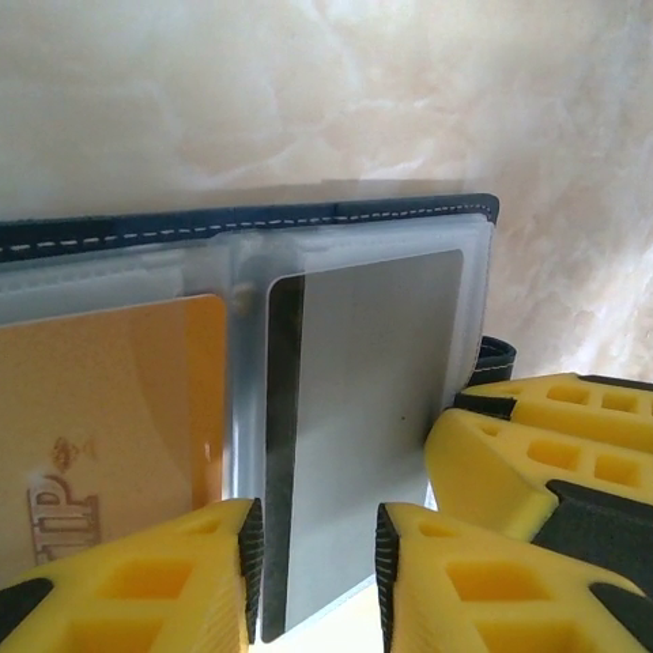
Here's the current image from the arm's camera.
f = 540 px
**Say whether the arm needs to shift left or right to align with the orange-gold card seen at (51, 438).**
Left, judging by the image.

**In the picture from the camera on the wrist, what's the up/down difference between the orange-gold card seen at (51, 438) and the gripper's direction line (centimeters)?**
The orange-gold card seen at (51, 438) is 2.6 centimeters up.

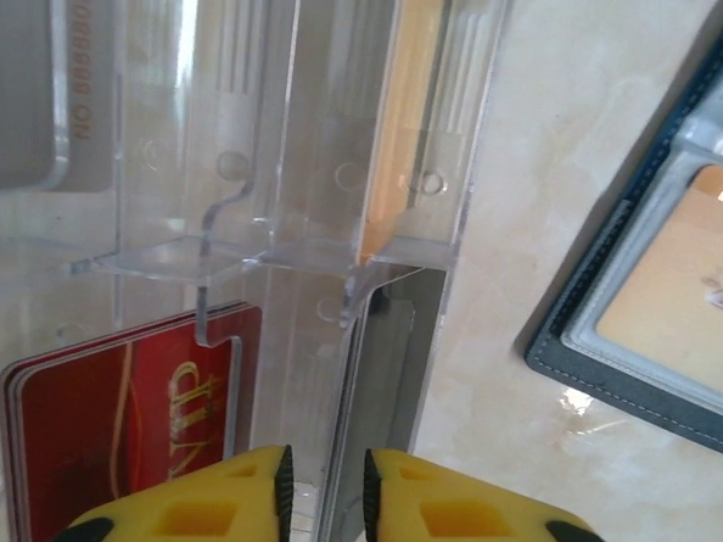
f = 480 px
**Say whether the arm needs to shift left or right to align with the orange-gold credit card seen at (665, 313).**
Right, judging by the image.

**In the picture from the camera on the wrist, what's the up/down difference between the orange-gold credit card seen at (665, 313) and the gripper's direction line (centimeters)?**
The orange-gold credit card seen at (665, 313) is 0.7 centimeters up.

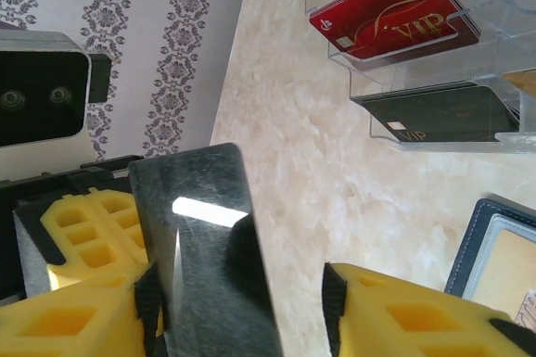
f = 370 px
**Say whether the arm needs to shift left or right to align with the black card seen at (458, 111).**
Right, judging by the image.

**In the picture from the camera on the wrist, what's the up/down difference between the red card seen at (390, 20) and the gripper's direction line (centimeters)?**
The red card seen at (390, 20) is 4.6 centimeters up.

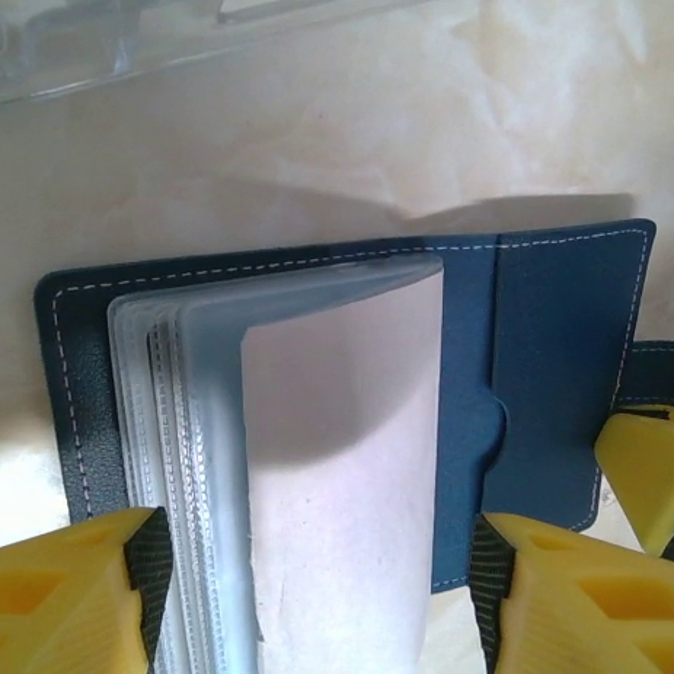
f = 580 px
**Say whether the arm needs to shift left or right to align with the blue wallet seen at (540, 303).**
Right, judging by the image.

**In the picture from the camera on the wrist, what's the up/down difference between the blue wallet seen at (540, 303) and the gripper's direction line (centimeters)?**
The blue wallet seen at (540, 303) is 1.2 centimeters up.

